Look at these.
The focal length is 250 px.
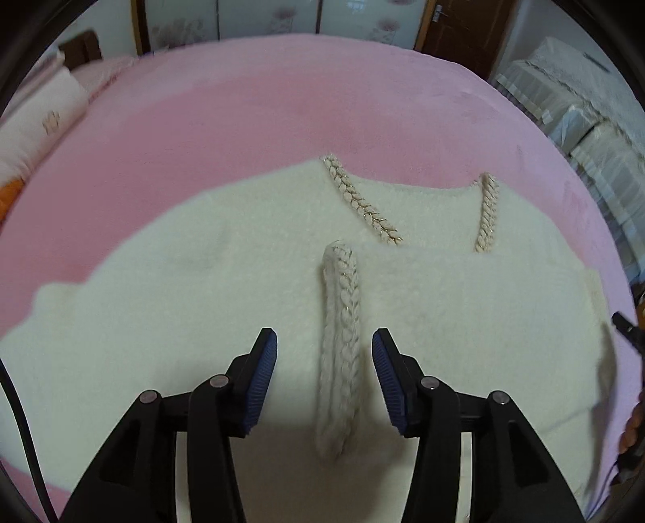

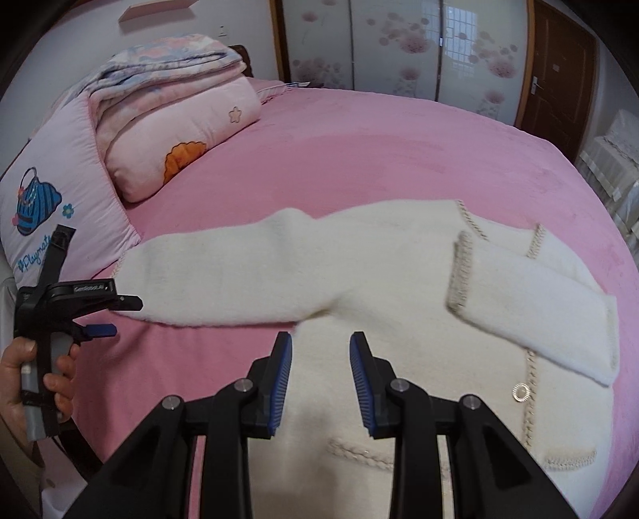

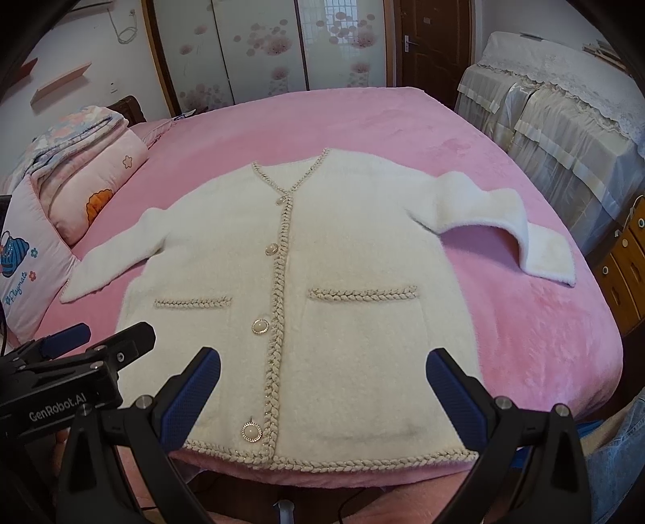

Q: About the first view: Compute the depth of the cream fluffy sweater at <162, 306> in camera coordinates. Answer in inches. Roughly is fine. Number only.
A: 6
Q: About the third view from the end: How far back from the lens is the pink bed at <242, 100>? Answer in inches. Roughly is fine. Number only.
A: 12
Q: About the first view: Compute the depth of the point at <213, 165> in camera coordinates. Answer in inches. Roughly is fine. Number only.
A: 9
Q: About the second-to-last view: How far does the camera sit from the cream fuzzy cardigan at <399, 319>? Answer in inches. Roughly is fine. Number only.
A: 10
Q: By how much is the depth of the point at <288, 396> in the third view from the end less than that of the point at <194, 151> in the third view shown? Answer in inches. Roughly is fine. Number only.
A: 26
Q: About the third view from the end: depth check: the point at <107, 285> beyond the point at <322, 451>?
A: yep
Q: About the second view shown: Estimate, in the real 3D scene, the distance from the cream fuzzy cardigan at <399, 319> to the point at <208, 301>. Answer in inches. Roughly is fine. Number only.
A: 9
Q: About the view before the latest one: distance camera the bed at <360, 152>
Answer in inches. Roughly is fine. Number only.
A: 21
